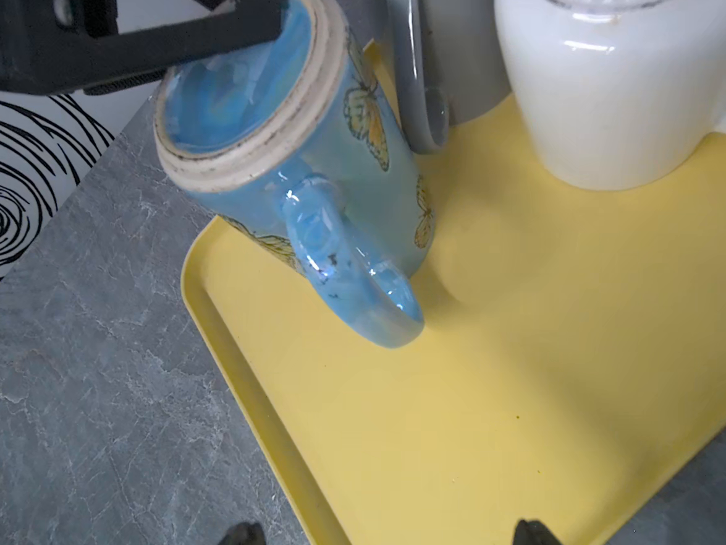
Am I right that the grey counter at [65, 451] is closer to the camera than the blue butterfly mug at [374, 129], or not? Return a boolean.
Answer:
False
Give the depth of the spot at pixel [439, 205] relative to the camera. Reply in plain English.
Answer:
Along the camera's viewing axis, the spot at pixel [439, 205] is 23.1 cm out.
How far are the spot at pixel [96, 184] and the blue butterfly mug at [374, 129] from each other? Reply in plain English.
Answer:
From the spot at pixel [96, 184] to the blue butterfly mug at [374, 129] it is 34.6 cm.
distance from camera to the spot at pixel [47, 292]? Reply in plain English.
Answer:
The spot at pixel [47, 292] appears at a camera distance of 37.9 cm.
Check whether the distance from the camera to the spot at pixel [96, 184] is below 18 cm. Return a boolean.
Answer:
False
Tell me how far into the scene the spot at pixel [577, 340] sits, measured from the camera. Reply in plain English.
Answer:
Measured from the camera, the spot at pixel [577, 340] is 17.6 cm away.
